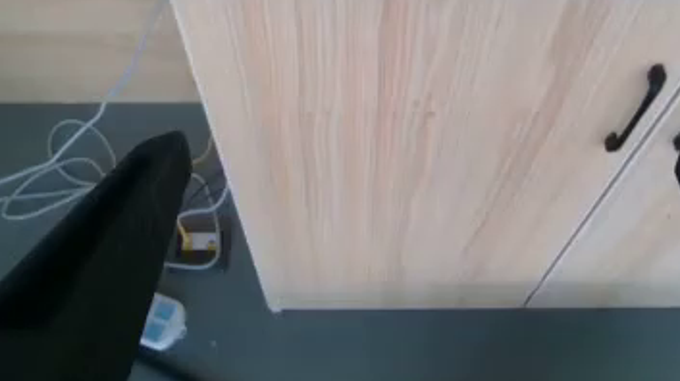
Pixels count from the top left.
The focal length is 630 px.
Quick one: depth of point column 397, row 154, in cm? Number only. Answer: 64.9
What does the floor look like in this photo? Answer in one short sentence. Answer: The floor is a plain, dark grey surface.
Please report the distance between the lens and point column 110, row 24. Answer in cm. Number only. Answer: 108.8
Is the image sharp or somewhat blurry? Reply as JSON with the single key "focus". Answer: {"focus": "somewhat blurry"}
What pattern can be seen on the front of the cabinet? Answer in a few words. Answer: Streaky wood grain
Say how far point column 110, row 24 is from the pale wooden cabinet doors @ column 432, row 149. Answer in cm. Number only. Answer: 68.8
Give me the depth of the pale wooden cabinet doors @ column 432, row 149. Answer in cm. Number only. Answer: 64.2
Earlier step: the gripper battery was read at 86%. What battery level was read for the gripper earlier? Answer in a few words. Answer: 86%
